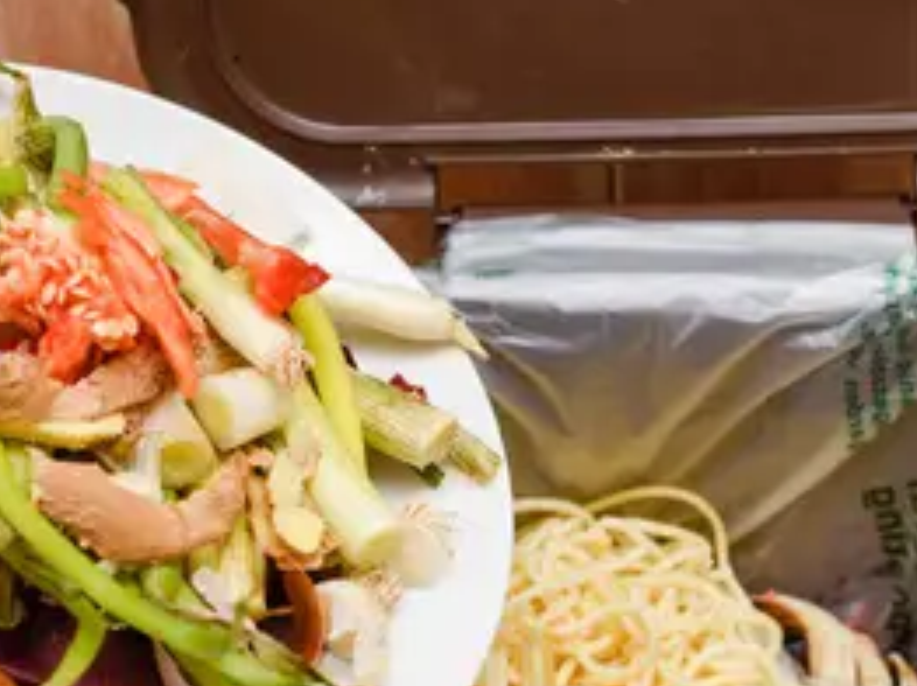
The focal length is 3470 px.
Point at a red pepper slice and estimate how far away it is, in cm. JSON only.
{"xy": [138, 274], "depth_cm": 68.3}
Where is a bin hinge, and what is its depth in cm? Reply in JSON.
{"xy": [659, 194], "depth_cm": 84.1}
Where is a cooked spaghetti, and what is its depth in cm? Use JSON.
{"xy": [638, 663], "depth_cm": 78.6}
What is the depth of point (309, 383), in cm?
70.6
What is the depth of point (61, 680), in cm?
65.6
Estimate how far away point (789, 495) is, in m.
0.83
